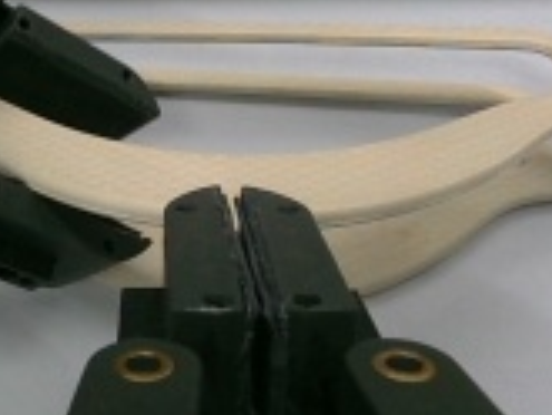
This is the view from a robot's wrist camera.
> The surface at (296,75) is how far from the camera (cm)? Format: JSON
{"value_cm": 20.6}
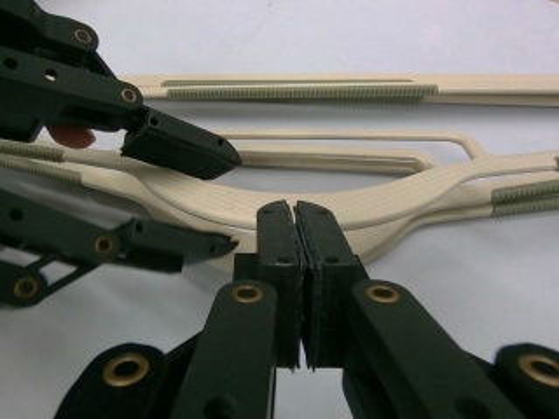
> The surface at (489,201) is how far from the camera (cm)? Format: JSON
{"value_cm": 18.4}
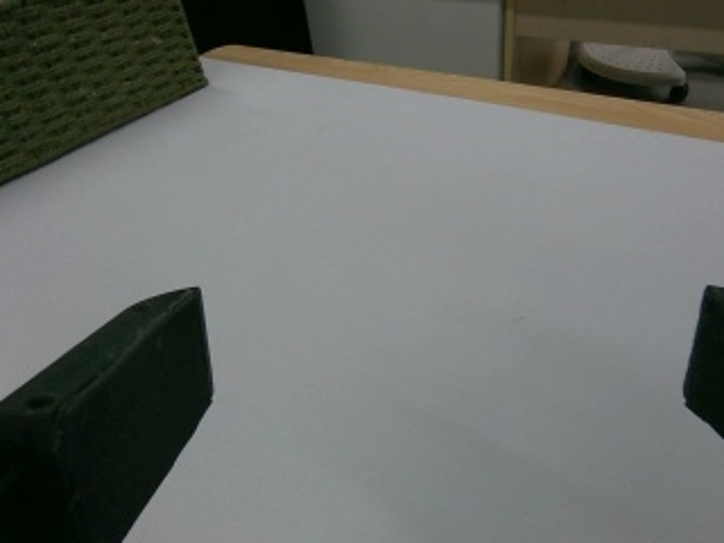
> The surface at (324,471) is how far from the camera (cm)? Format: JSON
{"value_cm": 20.0}
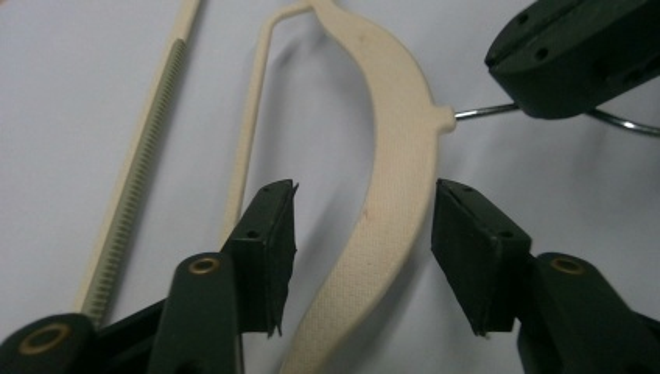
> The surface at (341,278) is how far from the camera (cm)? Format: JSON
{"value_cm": 10.6}
